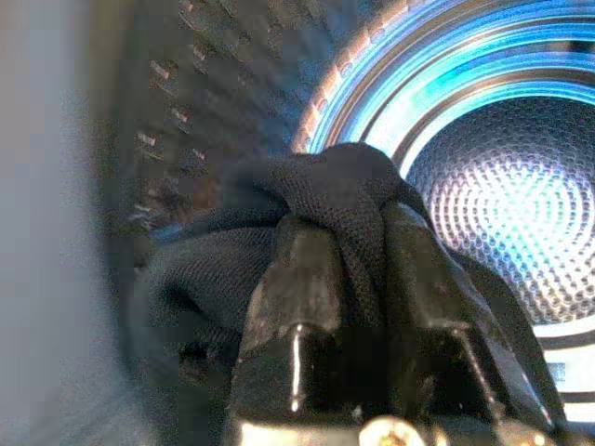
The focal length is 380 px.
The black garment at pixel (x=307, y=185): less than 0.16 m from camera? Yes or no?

Yes

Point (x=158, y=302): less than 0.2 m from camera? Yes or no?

Yes

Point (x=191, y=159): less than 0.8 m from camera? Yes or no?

Yes

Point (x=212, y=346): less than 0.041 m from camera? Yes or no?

No

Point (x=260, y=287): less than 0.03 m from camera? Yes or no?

No

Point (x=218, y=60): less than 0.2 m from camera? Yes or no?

No

